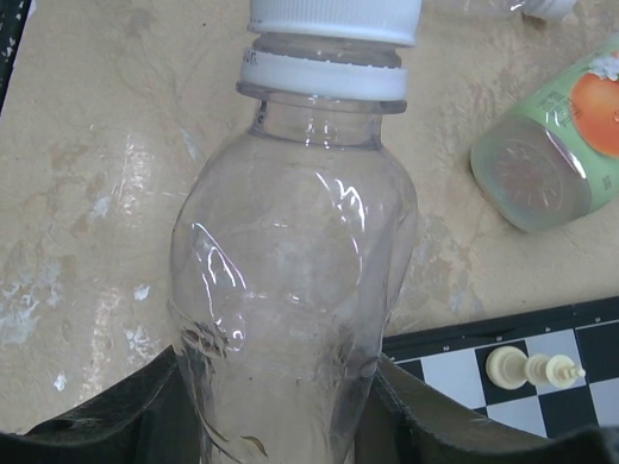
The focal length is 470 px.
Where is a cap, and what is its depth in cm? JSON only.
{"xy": [361, 14], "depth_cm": 7.2}
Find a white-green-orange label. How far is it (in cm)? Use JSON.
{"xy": [594, 106], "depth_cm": 25.4}
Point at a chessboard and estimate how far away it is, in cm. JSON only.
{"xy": [605, 334], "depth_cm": 30.1}
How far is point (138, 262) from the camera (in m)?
0.290
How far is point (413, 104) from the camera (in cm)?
32.9
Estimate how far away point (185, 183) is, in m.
0.300
